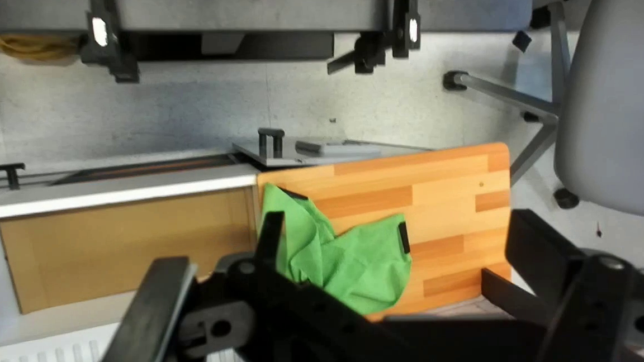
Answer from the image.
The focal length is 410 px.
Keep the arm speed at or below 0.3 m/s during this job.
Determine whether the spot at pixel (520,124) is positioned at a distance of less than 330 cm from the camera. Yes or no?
yes
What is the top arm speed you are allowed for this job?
The top arm speed allowed is 0.3 m/s.
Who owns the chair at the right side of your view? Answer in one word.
Unknown
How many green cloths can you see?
I can see one green cloth.
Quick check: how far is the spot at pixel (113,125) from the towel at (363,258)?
approximately 75.6 cm
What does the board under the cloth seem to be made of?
It seems to be made of wood.
